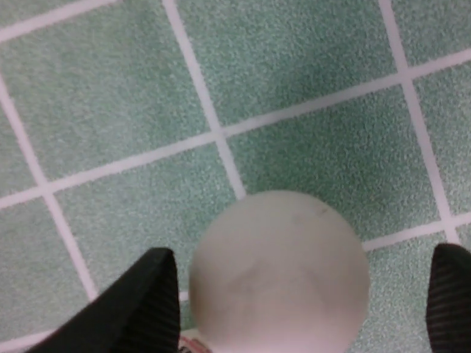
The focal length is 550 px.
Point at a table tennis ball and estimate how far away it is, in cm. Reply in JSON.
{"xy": [279, 279], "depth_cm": 10.4}
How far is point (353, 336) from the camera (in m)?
0.114
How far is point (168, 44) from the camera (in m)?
0.132
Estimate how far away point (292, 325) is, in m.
0.105
